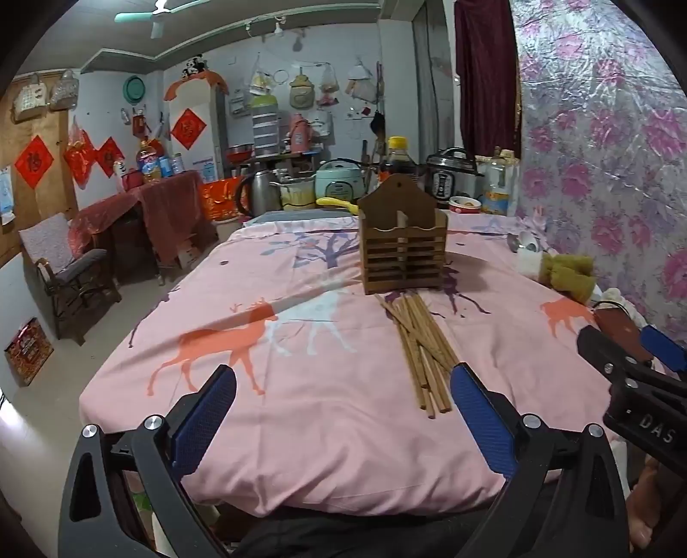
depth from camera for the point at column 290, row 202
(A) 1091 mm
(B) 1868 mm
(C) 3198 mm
A
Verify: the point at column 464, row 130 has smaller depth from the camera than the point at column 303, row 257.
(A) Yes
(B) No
B
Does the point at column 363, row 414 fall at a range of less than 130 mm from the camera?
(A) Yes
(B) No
B
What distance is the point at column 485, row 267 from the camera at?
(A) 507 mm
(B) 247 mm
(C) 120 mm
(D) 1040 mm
A
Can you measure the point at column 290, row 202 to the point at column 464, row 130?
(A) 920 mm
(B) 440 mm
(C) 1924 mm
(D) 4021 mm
A
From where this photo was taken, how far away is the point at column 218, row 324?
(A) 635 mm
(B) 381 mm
B
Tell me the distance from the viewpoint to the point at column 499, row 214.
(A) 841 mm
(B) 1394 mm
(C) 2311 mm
A
